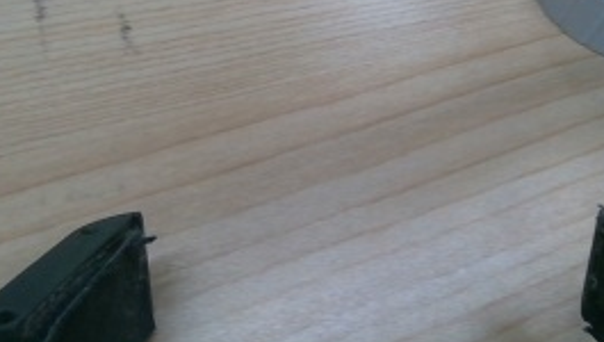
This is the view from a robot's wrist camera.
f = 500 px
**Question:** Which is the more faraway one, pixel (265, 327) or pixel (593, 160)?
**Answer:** pixel (593, 160)

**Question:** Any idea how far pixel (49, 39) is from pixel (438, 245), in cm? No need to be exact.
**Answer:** 11

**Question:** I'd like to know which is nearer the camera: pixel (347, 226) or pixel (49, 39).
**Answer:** pixel (347, 226)

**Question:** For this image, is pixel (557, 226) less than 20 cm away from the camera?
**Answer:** yes

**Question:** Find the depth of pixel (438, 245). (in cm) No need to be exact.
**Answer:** 11

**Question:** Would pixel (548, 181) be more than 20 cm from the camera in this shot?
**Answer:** no

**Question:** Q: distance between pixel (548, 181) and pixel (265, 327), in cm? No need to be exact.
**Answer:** 8

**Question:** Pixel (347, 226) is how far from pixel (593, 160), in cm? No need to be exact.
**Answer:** 7

